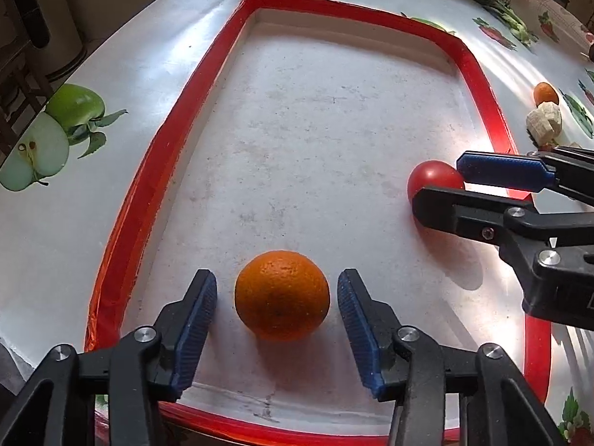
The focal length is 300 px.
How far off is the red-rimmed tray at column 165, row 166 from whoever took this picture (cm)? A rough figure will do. around 14 centimeters
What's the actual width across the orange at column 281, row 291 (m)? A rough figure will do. around 0.03 meters
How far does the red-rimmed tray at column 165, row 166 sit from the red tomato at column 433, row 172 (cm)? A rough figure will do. around 13 centimeters
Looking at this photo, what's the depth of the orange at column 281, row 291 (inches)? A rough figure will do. around 4 inches
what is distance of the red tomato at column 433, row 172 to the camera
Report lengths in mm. around 134 millimeters
